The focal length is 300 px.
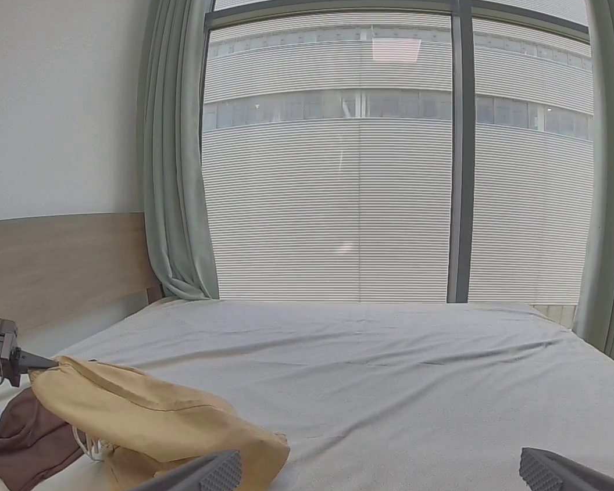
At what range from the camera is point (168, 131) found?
1.533 meters

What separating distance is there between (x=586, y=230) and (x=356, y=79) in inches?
58.05

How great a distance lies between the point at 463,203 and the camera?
4.336 feet

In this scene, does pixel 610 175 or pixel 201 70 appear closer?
pixel 610 175

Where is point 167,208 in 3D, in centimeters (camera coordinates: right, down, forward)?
(-72.2, -20.1, 155.6)

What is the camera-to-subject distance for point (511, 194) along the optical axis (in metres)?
1.284

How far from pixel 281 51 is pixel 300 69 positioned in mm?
168

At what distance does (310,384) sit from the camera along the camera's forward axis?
26.85 inches

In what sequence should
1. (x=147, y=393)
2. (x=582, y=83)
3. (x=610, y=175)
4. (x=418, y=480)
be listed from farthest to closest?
(x=582, y=83) > (x=610, y=175) > (x=147, y=393) > (x=418, y=480)

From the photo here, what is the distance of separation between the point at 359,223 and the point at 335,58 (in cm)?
91.2

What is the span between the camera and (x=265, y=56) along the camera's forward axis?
1.618 metres

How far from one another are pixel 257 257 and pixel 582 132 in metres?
1.906

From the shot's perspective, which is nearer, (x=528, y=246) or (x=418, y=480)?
(x=418, y=480)

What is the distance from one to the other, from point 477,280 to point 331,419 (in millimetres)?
1150

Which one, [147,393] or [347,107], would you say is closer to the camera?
[147,393]

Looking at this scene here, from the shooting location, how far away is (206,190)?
1.698 metres

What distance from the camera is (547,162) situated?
1228mm

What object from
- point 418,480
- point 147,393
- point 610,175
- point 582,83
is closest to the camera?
point 418,480

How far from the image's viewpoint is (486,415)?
0.468 meters

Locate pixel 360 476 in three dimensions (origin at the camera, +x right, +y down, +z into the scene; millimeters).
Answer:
(67, 354, 376)

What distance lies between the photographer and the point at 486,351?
0.752 metres

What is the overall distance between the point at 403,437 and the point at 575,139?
171.2cm

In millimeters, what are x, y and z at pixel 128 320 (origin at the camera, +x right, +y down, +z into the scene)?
(-824, 303, 1286)
